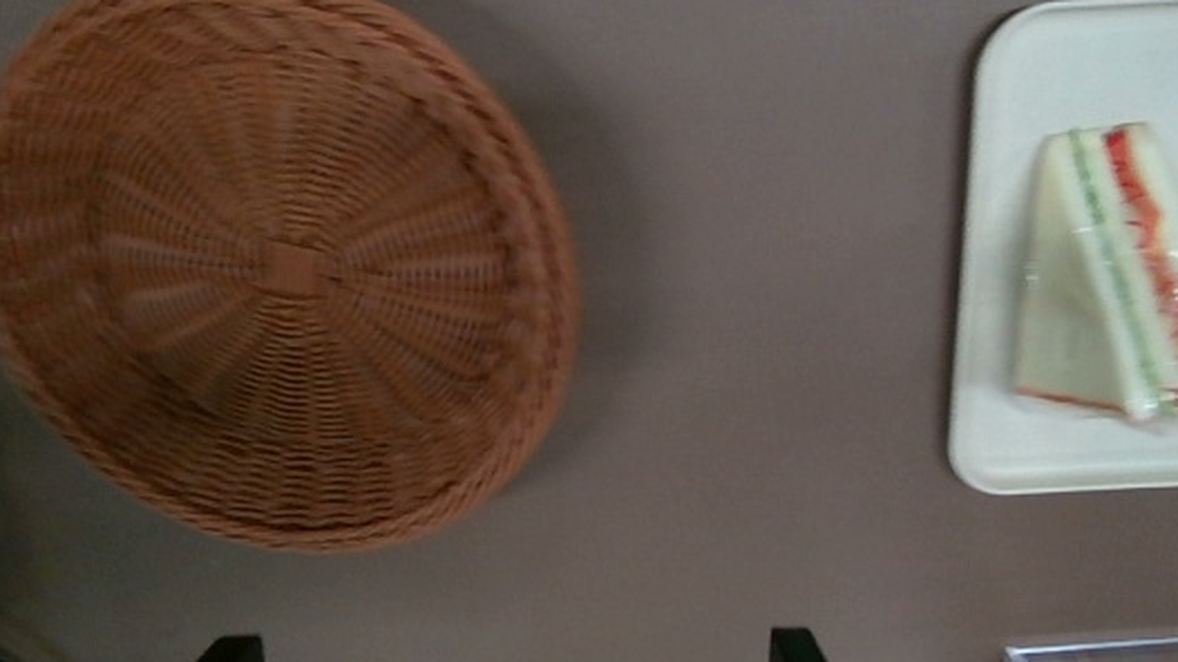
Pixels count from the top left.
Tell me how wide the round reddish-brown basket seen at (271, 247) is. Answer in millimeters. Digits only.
288
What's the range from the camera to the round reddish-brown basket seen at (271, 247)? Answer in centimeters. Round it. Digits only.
45
